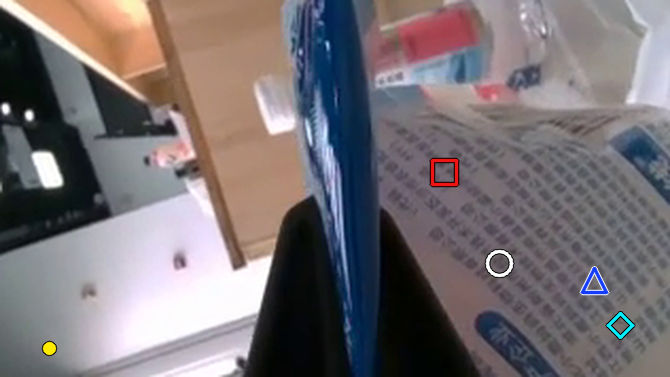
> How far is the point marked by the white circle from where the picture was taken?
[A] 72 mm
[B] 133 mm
B
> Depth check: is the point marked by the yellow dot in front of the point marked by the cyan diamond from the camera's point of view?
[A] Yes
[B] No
B
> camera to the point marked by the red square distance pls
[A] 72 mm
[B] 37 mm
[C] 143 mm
C
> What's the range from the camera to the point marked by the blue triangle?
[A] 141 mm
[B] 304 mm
A
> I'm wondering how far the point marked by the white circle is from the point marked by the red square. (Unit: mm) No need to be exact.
22 mm
